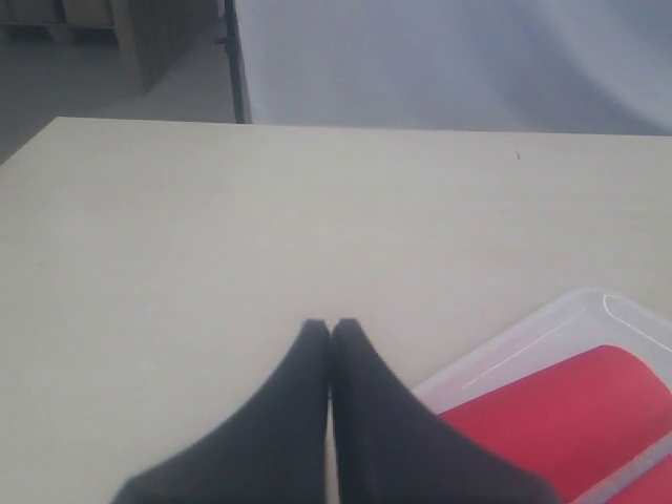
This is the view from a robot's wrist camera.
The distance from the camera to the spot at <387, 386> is 8.6cm.
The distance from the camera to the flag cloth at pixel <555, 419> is 28.3cm.
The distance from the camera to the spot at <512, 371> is 34.1cm.
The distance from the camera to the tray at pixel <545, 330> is 36.7cm.
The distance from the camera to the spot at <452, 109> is 101.6cm.
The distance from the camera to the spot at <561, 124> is 102.5cm.
